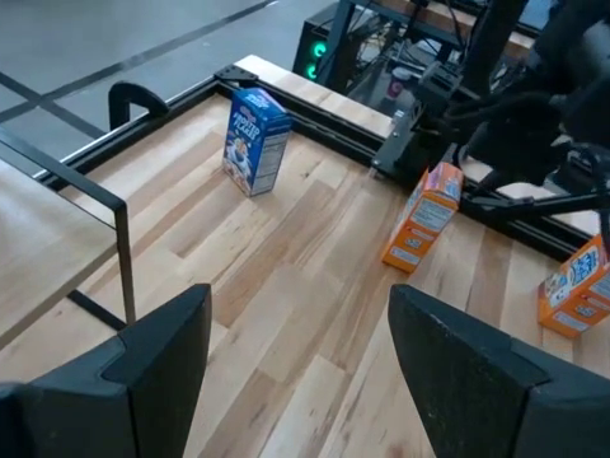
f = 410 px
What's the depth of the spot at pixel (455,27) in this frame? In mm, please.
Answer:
1422 mm
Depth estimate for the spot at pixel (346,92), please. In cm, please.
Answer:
223.3 cm
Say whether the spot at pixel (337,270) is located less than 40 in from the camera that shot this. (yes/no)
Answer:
yes
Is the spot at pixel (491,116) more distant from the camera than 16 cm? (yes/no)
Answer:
yes
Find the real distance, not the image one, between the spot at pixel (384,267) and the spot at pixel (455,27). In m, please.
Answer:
1.207 m
